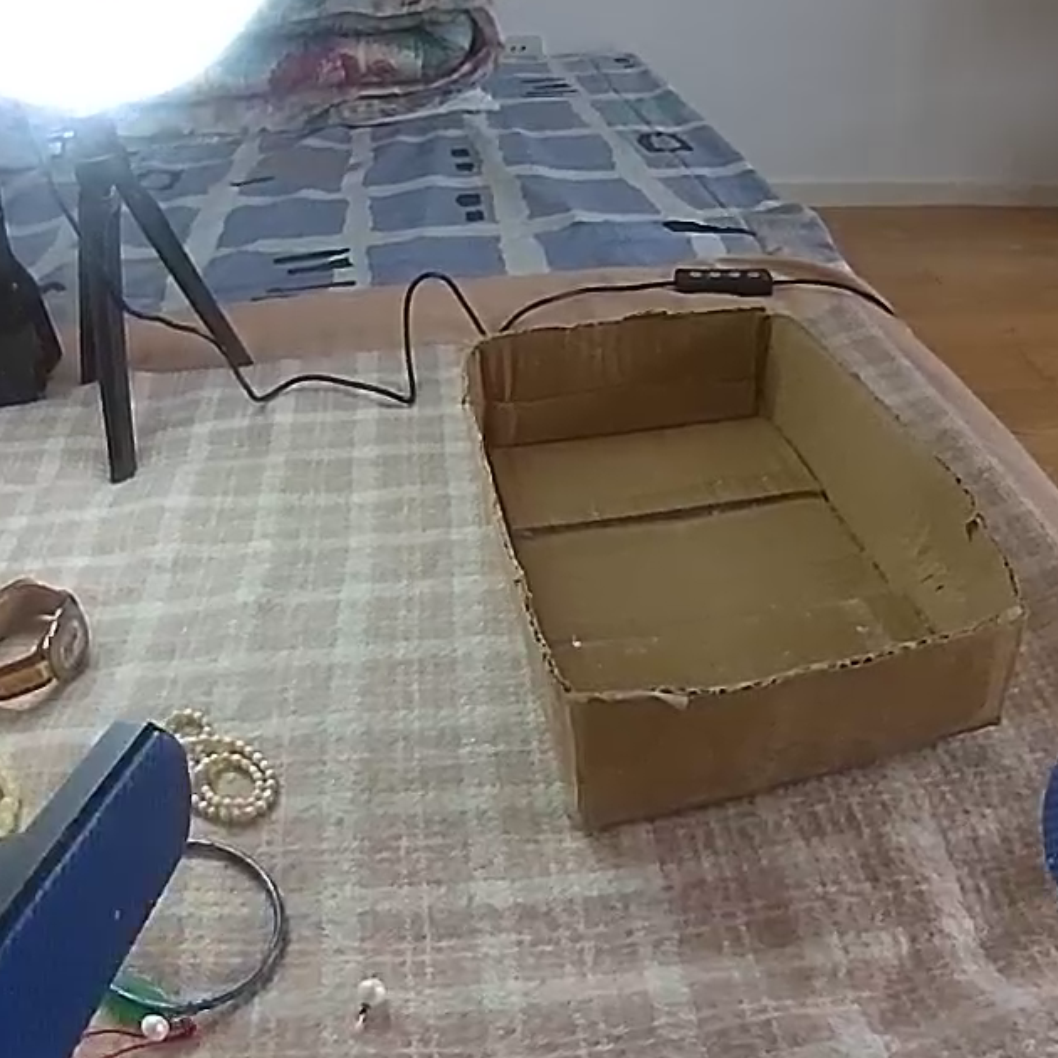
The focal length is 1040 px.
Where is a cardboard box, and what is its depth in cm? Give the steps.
Pixel: (763, 591)
Edge pixels: (523, 590), (956, 481)
Apparent size = √((956 − 523)² + (590 − 481)²) = 447 px
True size ≈ 18.6 cm
Distance = focal length × true size ÷ apparent size = 1040 × 18.6 ÷ 447 = 43.3 cm
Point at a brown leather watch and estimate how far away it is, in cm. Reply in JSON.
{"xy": [26, 637], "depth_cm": 40.2}
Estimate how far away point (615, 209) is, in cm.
94.9
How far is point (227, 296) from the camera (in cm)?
76.9
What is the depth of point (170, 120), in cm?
119.2
